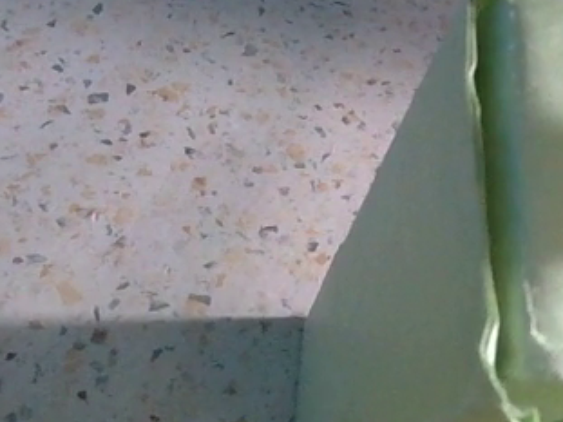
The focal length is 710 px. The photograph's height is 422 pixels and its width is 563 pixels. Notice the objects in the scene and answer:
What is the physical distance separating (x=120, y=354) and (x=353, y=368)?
6.5cm

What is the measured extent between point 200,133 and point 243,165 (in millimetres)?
13

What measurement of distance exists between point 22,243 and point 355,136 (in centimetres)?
8.0

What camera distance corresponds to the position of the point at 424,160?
73 mm

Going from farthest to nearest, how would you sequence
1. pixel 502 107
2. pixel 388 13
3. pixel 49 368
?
1. pixel 388 13
2. pixel 49 368
3. pixel 502 107

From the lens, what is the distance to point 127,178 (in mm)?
165

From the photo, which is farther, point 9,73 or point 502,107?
point 9,73

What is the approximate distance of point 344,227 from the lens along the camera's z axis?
16.6cm

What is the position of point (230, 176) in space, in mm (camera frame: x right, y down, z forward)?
(-11, -8, 168)

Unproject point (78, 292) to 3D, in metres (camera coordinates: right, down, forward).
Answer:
(-0.040, 0.017, 0.151)

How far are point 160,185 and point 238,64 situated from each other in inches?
1.61

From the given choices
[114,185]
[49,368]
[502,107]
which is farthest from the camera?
[114,185]

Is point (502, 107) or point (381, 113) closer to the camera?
point (502, 107)

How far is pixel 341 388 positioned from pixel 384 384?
24 mm

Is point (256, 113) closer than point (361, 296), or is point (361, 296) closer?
point (361, 296)

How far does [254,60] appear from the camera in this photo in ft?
0.610

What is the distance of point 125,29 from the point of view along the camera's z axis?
0.608 ft

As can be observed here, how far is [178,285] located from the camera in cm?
15.4

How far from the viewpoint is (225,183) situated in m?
0.167

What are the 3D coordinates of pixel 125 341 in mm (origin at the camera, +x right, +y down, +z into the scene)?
(-30, 26, 147)

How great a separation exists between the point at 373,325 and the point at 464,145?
0.111 feet

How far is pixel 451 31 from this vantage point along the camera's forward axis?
0.066 m

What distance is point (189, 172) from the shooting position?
0.550ft
